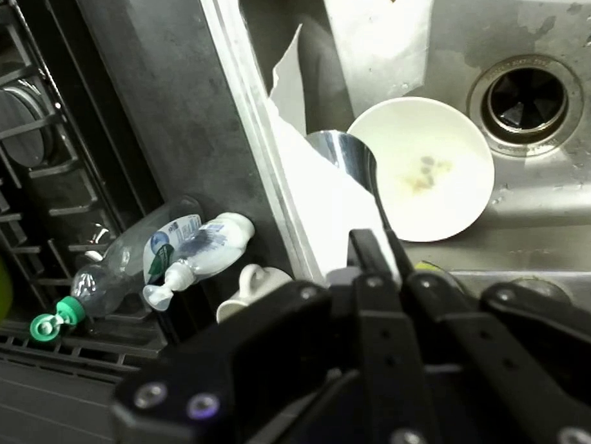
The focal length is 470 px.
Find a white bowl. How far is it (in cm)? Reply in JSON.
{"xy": [426, 144], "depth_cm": 56.2}
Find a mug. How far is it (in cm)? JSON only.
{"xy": [260, 279], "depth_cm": 60.4}
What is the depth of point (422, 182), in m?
0.587
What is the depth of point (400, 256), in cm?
14.6
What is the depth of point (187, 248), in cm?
58.4
